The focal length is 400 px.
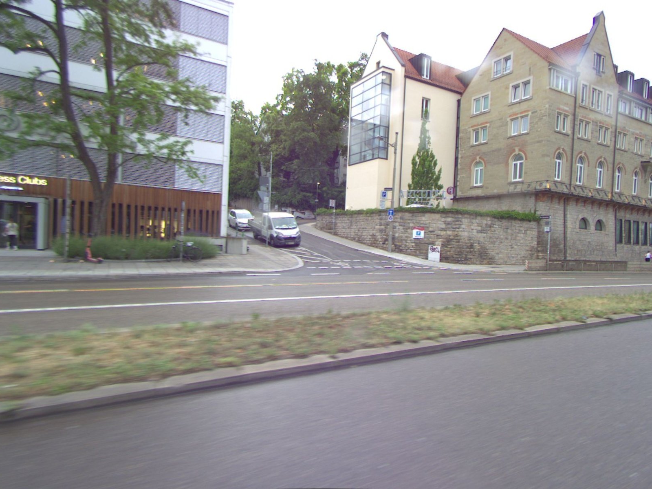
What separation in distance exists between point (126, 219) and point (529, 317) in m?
26.8

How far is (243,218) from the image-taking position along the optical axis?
35924mm

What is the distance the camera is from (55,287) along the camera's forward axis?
10.7 metres

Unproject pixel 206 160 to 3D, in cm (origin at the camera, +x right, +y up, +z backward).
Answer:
(-824, 556, -2765)

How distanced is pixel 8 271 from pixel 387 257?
19.6 m

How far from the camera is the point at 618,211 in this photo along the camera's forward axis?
39838mm

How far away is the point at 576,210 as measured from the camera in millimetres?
35881

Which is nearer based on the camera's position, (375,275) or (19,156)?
(375,275)

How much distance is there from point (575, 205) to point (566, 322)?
111ft

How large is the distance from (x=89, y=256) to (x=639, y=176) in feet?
162

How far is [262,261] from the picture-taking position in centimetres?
2060

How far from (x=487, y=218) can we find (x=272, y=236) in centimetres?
1632

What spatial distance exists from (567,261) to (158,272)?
89.5 feet

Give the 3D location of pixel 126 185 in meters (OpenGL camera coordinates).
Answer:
(-12.53, 3.59, -25.21)

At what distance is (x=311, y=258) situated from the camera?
23.4m

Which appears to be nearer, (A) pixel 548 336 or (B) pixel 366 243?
(A) pixel 548 336

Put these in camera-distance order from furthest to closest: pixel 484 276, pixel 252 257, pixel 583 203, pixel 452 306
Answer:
pixel 583 203 > pixel 252 257 > pixel 484 276 > pixel 452 306

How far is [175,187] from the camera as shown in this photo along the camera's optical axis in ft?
87.2

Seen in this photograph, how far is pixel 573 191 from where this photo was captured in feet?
113

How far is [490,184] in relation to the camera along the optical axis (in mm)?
38105

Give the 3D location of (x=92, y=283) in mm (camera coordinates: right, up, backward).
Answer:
(-7032, -1120, -12059)

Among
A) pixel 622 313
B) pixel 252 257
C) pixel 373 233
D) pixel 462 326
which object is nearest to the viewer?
pixel 462 326
